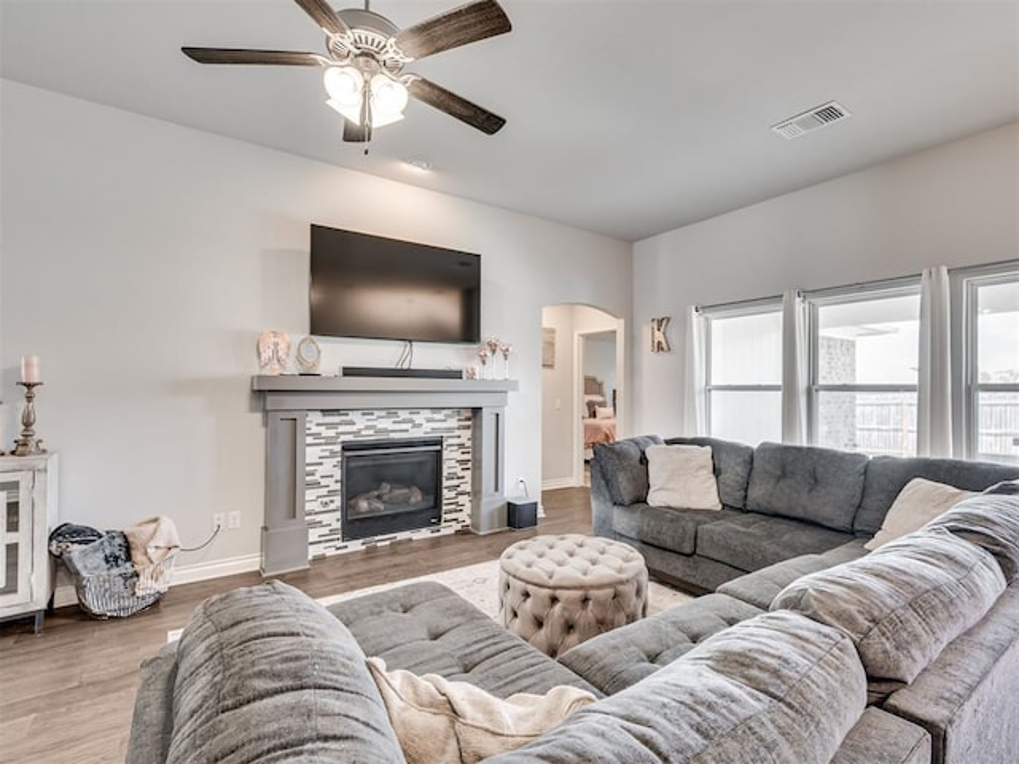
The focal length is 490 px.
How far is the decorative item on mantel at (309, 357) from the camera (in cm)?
365.0
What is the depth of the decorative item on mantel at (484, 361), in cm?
456.2
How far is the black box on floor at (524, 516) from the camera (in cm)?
449.6
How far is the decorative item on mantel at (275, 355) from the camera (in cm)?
345.9
